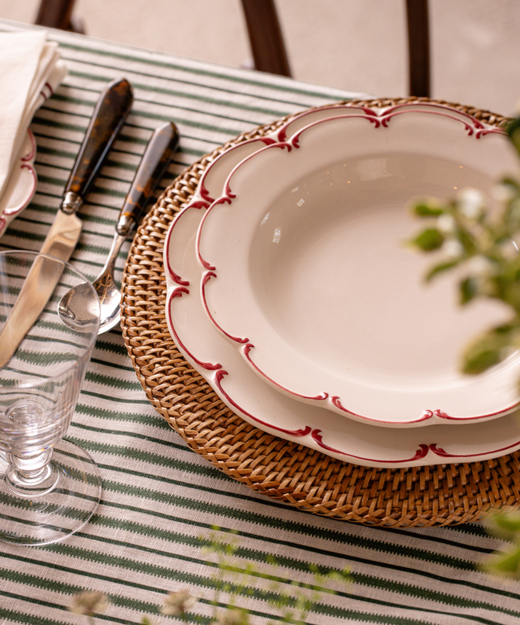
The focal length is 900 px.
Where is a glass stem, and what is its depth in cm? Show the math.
Location: (30, 474)
Opposite edges: (5, 478), (56, 473)
Apparent span = √((56 − 5)² + (478 − 473)²) = 51 px
Physical span ≈ 3.0 cm
Depth = focal length × physical span ÷ apparent span = 900 × 3.0 ÷ 51 = 52.9 cm
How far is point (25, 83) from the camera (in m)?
0.621
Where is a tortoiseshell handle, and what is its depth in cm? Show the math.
Location: (100, 135)
Opposite edges: (74, 194), (125, 78)
Apparent span = √((125 − 74)² + (194 − 78)²) = 127 px
Physical span ≈ 8.8 cm
Depth = focal length × physical span ÷ apparent span = 900 × 8.8 ÷ 127 = 62.4 cm
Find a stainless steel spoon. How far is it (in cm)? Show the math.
Location: (124, 227)
Opposite edges: (81, 325), (171, 122)
Apparent span = √((171 − 81)² + (325 − 122)²) = 222 px
Physical span ≈ 14.7 cm
Depth = focal length × physical span ÷ apparent span = 900 × 14.7 ÷ 222 = 59.6 cm
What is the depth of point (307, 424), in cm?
48.2
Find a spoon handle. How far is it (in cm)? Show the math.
Location: (148, 176)
Opposite edges: (121, 234), (171, 122)
Apparent span = √((171 − 121)² + (234 − 122)²) = 123 px
Physical span ≈ 8.3 cm
Depth = focal length × physical span ÷ apparent span = 900 × 8.3 ÷ 123 = 60.7 cm
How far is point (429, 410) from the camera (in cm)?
47.0
